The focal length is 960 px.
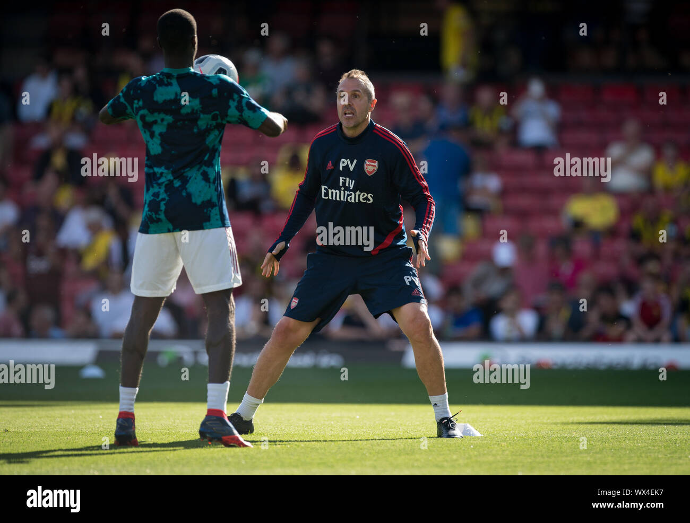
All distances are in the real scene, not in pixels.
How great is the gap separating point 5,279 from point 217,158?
34.3 feet

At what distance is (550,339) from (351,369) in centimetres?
287

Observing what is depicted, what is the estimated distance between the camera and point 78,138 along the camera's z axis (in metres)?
17.6

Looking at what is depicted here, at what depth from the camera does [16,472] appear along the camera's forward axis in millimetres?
4754

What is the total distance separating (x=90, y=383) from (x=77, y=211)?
574 cm

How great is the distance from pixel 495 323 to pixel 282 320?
26.1ft

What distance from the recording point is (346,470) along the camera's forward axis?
4.87m

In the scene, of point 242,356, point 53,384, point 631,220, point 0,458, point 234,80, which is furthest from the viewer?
point 631,220

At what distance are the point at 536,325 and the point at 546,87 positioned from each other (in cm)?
672

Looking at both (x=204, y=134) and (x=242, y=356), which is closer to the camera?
(x=204, y=134)

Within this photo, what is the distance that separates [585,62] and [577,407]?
489 inches

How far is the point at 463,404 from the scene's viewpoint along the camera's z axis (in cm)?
880

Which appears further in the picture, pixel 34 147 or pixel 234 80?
pixel 34 147

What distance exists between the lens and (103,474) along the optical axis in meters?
4.68

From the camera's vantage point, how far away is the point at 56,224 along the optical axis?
1591cm

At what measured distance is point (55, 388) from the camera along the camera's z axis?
10.3 metres

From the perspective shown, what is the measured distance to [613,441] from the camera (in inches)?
241

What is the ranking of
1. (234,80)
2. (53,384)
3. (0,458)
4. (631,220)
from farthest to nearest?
(631,220) → (53,384) → (234,80) → (0,458)

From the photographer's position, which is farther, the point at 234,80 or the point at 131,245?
the point at 131,245

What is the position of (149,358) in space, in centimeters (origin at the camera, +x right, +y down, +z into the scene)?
(-276, 137, 1355)

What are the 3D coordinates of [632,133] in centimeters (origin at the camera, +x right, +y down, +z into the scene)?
(500, -223, 1670)

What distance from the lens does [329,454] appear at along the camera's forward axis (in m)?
5.47

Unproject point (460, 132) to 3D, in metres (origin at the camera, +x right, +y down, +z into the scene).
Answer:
(1.95, -2.17, 16.12)
